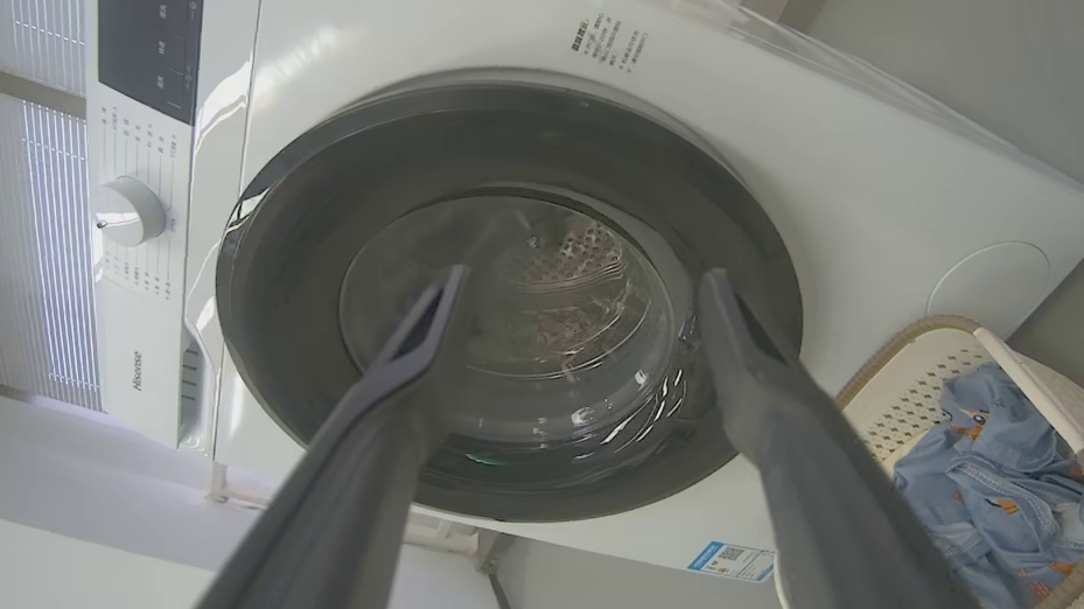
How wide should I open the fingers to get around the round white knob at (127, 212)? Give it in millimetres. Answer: 57
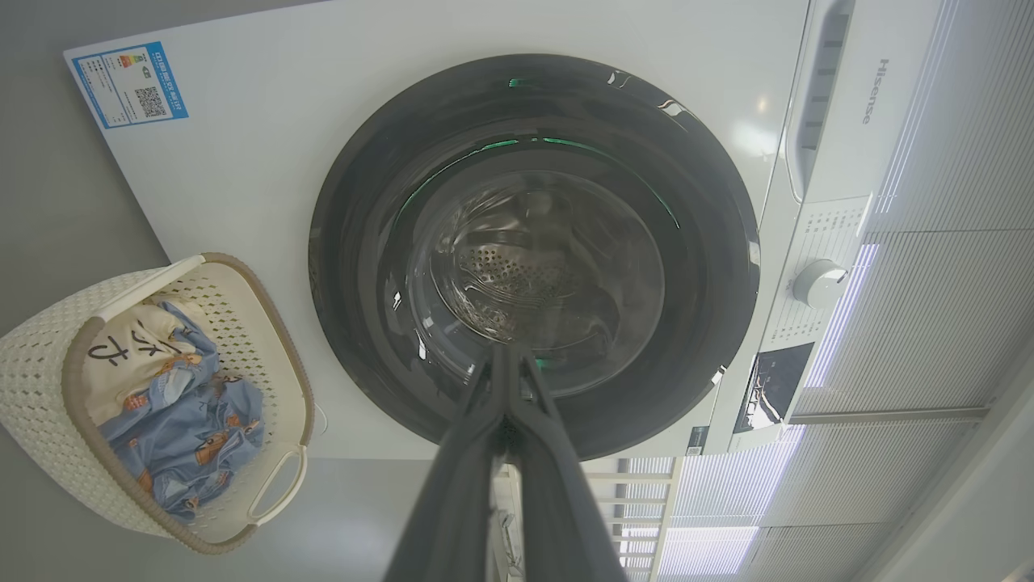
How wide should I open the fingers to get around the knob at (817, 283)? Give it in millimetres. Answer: 52
